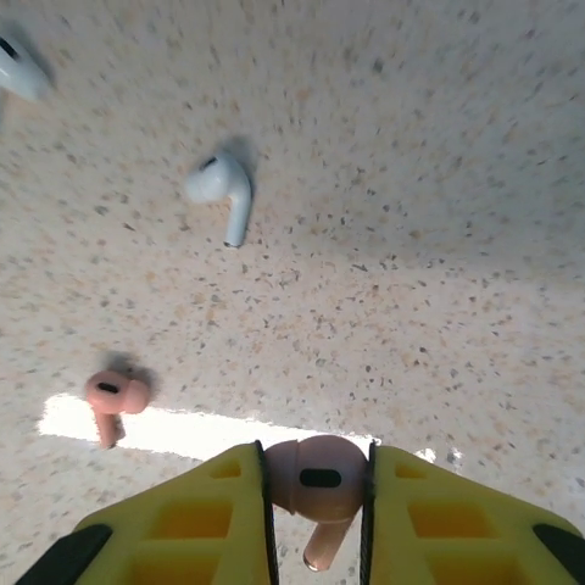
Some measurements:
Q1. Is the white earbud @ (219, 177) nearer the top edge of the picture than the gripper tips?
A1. yes

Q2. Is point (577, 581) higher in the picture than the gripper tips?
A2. no

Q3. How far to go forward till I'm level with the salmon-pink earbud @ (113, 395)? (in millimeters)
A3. 70

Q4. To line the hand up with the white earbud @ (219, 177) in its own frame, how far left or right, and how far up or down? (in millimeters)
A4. 32 left; 39 up

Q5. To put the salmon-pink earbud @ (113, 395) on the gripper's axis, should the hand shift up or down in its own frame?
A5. down

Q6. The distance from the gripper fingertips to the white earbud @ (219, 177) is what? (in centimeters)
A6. 10.1

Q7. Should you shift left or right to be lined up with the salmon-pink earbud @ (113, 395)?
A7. left

